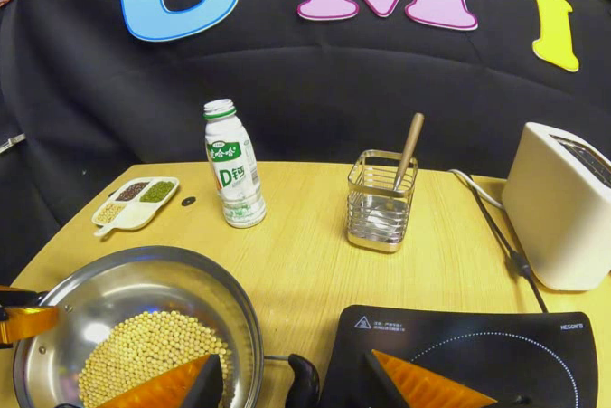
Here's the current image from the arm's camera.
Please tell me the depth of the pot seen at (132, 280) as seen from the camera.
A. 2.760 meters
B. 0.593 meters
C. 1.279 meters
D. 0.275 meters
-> D
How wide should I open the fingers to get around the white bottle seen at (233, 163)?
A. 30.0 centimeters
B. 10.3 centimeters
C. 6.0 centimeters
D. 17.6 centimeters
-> C
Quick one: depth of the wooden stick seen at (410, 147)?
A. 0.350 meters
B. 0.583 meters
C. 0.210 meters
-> A
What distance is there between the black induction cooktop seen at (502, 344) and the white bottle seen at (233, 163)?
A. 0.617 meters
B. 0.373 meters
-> B
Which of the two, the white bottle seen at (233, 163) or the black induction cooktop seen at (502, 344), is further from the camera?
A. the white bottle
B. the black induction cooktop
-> A
